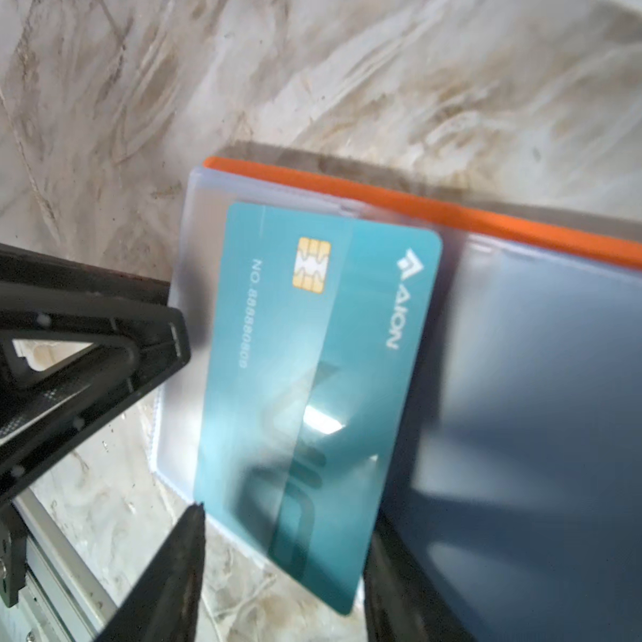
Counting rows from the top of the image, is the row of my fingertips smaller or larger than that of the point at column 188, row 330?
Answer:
Larger.
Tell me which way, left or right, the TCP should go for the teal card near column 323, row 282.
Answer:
Right.
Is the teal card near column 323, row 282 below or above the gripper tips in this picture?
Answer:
Above.
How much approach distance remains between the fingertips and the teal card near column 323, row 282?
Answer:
About 0.017 meters.
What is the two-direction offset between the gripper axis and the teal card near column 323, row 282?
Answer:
Right 0.011 meters / up 0.057 meters.
